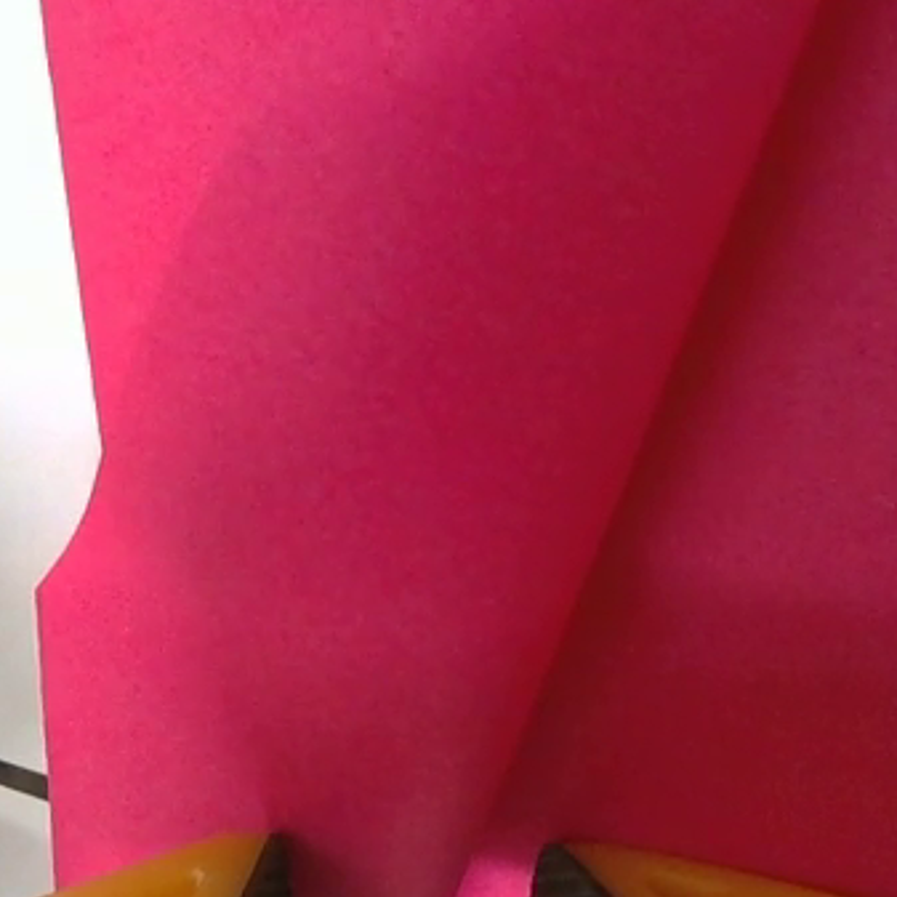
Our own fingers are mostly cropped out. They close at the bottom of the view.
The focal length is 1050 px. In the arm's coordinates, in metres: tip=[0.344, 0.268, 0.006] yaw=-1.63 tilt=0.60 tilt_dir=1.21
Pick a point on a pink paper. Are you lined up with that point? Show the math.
Pink paper: pixel (874, 608)
Where the gripper would land if lowered vertically: (438, 875)
Offset right in the image ≈ 0.033 m
Offset up in the image ≈ 0.032 m
Image right, in the arm's axes = (cos(yaw), sin(yaw)) = (cos(-1.63), sin(-1.63)) = (-0.059, -0.998)
Image up, in the arm's axes = (-sin(yaw), cos(yaw)) = (0.998, -0.059)
Move = offset right × image right + offset up × image up = 0.033 × (-0.059, -0.998) + 0.032 × (0.998, -0.059) = (0.030, -0.035) m
Target = tip + move = (0.344, 0.268) + (0.030, -0.035) = (0.374, 0.233) m
Distance to move = √(0.030² + (-0.035)²) = 0.046 m
Lined up (within 0.02 m)? 0.046 ≥ 0.02, so no
